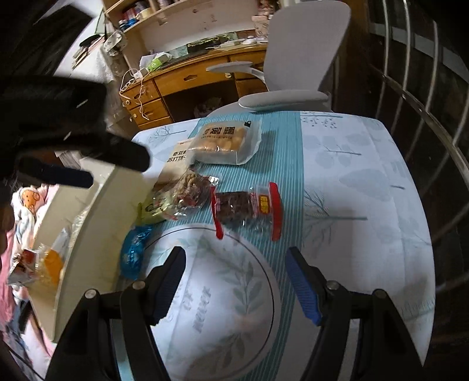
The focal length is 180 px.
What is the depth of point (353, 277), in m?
0.149
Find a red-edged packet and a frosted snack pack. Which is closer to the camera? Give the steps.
Red-edged packet: at (256, 209), depth ≈ 20.7 cm
Frosted snack pack: at (233, 142), depth ≈ 25.2 cm
Depths: 20.7 < 25.2
Answer: red-edged packet
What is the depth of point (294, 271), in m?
0.098
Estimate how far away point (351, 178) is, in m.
0.218
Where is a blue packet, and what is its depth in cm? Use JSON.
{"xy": [132, 249], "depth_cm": 20.5}
